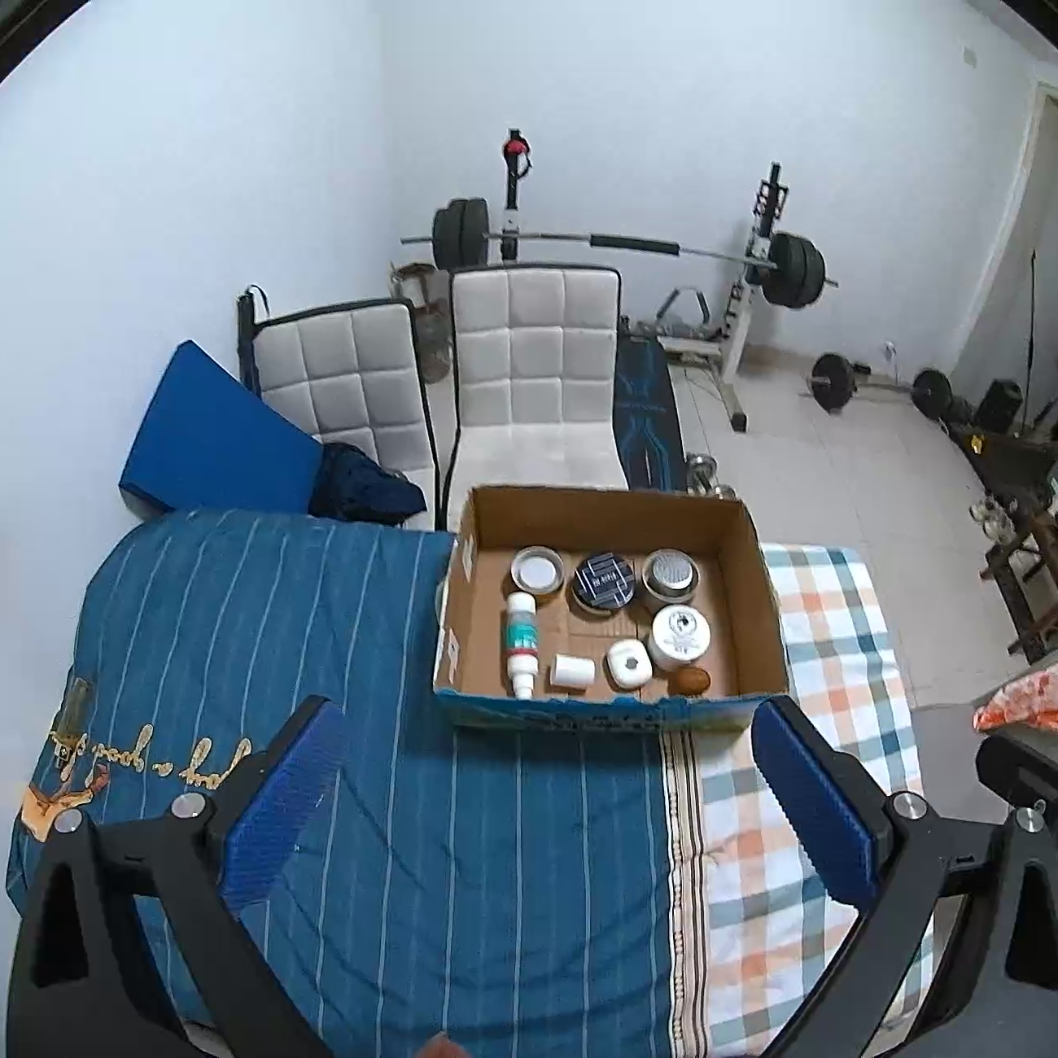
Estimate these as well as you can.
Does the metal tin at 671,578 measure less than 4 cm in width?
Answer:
No.
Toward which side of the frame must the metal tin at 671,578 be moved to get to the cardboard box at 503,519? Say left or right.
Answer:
left
